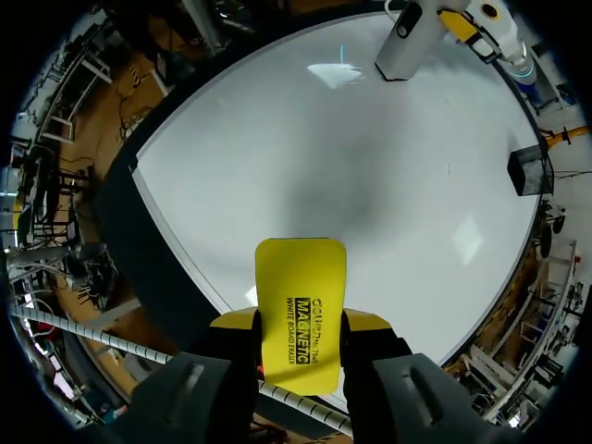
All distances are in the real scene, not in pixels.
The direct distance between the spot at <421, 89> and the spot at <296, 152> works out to 226 millimetres.
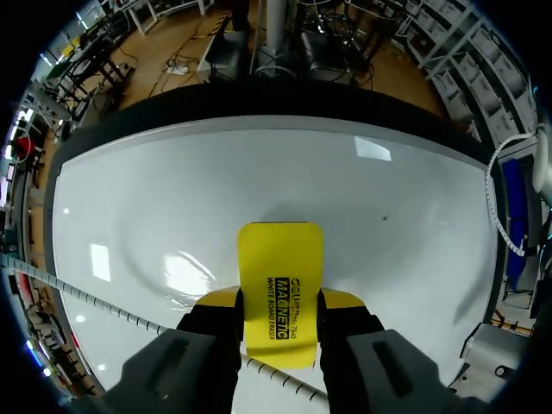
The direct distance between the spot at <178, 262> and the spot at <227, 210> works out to 64 millimetres.
